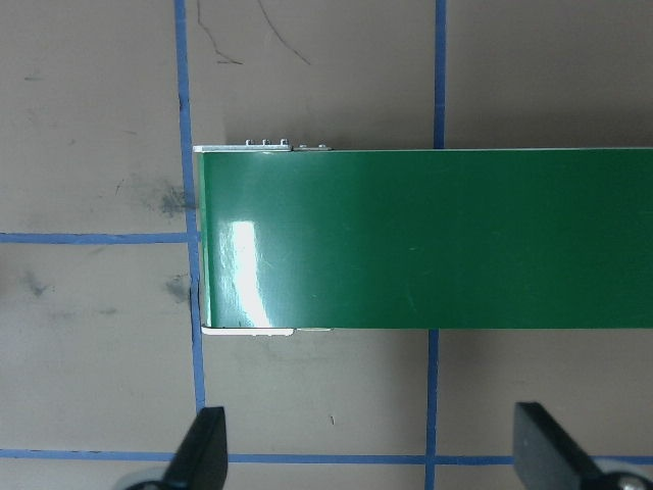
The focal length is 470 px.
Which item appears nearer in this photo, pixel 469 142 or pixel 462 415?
pixel 469 142

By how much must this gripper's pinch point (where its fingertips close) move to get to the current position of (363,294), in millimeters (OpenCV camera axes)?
(16, -16, 240)

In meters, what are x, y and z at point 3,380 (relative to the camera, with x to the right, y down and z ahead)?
(-0.349, 0.145, 0.500)

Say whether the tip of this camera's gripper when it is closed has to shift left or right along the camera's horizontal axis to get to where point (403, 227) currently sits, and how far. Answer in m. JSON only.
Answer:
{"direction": "right", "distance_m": 0.048}

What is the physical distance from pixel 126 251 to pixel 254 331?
171 millimetres

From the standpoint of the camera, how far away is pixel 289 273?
0.40m

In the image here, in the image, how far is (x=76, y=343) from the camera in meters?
0.49

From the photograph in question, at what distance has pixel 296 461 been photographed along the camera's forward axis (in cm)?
50.2

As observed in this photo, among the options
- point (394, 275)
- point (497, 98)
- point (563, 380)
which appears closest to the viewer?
point (394, 275)

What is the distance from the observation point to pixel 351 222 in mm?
394

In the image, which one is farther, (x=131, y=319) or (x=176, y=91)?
(x=131, y=319)

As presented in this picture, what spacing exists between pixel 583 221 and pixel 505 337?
14.5 centimetres

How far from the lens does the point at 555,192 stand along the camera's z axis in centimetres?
38.5

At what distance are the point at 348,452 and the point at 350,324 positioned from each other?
7.02 inches

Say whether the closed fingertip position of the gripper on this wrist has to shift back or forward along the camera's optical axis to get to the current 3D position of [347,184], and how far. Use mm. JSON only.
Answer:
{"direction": "forward", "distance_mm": 229}

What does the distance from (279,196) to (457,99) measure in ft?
0.64

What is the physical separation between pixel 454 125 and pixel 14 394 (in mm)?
534

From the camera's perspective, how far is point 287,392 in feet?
1.61

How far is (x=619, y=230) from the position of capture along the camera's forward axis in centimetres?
38.8

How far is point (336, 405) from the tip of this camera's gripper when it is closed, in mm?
348

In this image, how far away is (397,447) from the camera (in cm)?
49.5

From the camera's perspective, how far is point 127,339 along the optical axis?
1.604 ft

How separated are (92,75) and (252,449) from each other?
0.41m

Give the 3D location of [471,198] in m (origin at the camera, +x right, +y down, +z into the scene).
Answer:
(0.116, -0.038, 0.388)

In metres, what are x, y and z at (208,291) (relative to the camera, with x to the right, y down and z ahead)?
(-0.105, 0.040, 0.403)

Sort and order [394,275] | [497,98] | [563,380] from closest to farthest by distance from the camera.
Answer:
1. [394,275]
2. [497,98]
3. [563,380]

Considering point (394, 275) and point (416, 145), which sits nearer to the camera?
point (394, 275)
